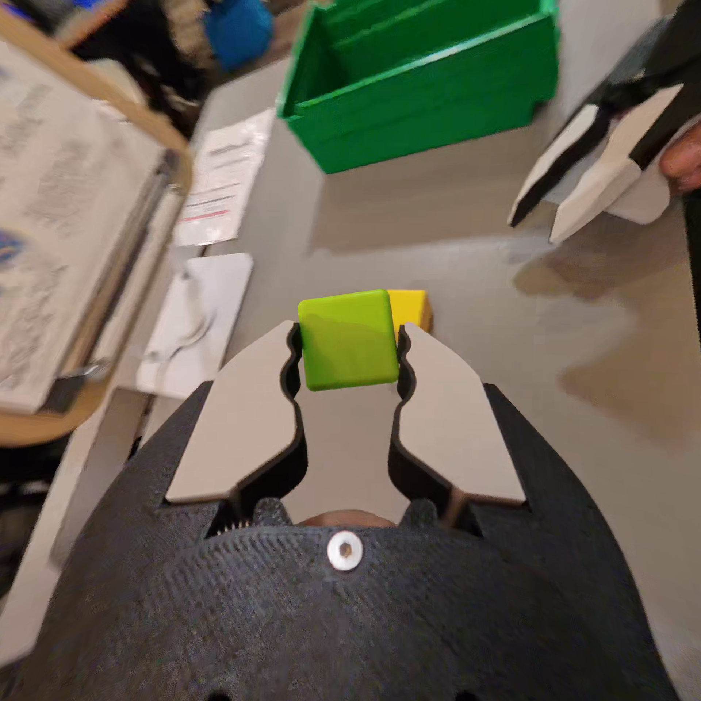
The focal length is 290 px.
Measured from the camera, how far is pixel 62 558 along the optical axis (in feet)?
1.348

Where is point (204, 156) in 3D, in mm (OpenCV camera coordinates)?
(-301, -398, 605)

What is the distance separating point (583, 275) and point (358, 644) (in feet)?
1.042

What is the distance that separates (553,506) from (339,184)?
45.3cm

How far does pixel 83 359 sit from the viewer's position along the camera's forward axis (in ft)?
0.854

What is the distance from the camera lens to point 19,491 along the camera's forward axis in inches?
59.48

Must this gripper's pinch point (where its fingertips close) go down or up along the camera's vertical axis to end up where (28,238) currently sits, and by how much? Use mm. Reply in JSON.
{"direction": "up", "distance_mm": 83}

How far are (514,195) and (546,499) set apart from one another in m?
0.339

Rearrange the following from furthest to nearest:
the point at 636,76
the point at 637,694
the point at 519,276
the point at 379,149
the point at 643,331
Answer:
the point at 379,149 > the point at 519,276 > the point at 643,331 > the point at 636,76 > the point at 637,694

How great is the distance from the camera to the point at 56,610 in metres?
0.046

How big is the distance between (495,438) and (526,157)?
0.367 m

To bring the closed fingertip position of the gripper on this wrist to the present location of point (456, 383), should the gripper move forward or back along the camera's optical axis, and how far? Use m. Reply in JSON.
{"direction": "back", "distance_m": 0.052}

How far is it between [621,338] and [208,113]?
0.866m

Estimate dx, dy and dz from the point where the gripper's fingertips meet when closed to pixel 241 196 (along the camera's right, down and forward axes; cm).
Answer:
(-18.7, -25.6, 36.4)

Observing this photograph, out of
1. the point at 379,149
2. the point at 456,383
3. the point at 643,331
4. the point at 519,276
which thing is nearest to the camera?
the point at 456,383

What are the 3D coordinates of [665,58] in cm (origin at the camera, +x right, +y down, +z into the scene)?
(18.9, -17.5, 17.7)

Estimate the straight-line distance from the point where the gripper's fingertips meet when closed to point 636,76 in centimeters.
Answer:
25.6

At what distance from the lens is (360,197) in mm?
396

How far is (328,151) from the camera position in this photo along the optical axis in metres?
0.395

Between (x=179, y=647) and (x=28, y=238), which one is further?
(x=28, y=238)

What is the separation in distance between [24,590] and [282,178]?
0.724 metres

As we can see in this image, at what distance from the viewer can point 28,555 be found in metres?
0.444

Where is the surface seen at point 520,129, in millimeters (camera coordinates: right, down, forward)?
(191, -248, 330)

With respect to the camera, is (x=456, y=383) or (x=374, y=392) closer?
(x=456, y=383)

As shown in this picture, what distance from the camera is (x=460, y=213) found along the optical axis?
328mm

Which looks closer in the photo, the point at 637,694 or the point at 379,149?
the point at 637,694

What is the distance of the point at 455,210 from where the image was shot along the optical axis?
0.332 meters
